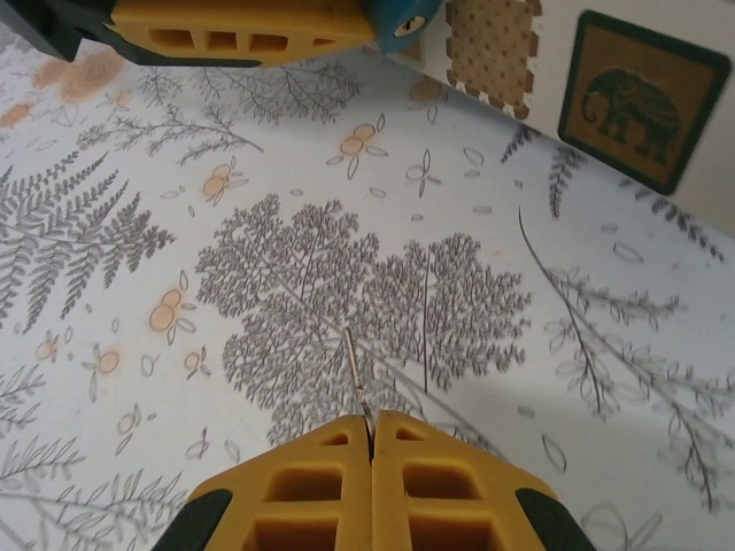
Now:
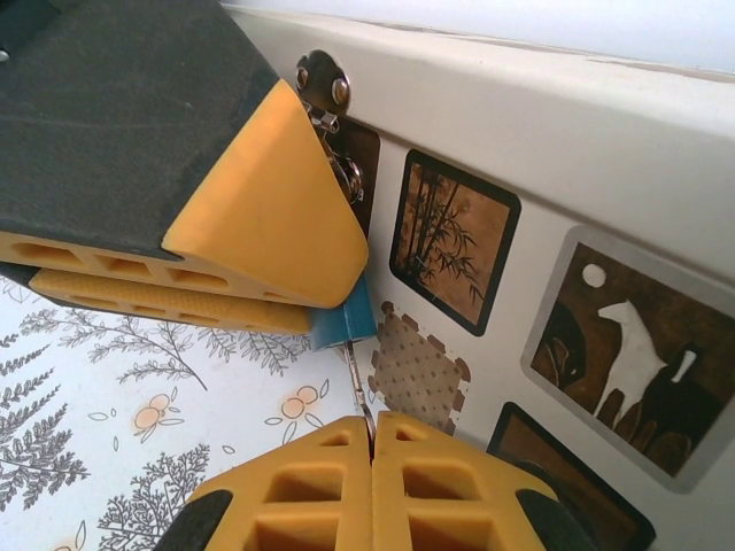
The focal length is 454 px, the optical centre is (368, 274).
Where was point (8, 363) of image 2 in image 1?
[78, 174]
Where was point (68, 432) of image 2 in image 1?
[147, 212]
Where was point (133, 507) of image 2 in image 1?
[222, 253]
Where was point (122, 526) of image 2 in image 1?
[216, 268]
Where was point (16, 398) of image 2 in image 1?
[95, 198]
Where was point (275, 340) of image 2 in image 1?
[320, 94]
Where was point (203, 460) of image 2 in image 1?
[275, 206]
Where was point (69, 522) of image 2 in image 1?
[171, 274]
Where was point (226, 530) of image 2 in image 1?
on the gripper
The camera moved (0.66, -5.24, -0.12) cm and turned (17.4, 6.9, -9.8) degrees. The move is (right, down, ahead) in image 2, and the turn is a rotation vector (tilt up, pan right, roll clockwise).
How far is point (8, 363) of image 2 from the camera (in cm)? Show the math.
In image 1: (78, 174)
Lens distortion: small
Without the rotation = (78, 174) rotated by (-17.4, -6.9, 9.8) degrees = (19, 256)
Parallax in y = 256 - 363 = -107 px
Pixels from centre = 256 - 274 = -18 px
Depth = (focal length × move down - pixels from centre × move ahead) / parallax = (454 × (-5.24) - (-18) × (-0.12)) / (-107) = (-2378.96 - 2.16) / (-107) = -2381.12 / (-107) = 22.3 cm
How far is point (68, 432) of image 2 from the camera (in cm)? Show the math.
In image 1: (147, 212)
Lens distortion: small
Without the rotation = (147, 212) rotated by (-17.4, -6.9, 9.8) degrees = (80, 307)
Parallax in y = 307 - 432 = -125 px
Pixels from centre = 307 - 274 = 33 px
Depth = (focal length × move down - pixels from centre × move ahead) / parallax = (454 × (-5.24) - 33 × (-0.12)) / (-125) = (-2378.96 - (-3.96)) / (-125) = -2375 / (-125) = 19.0 cm
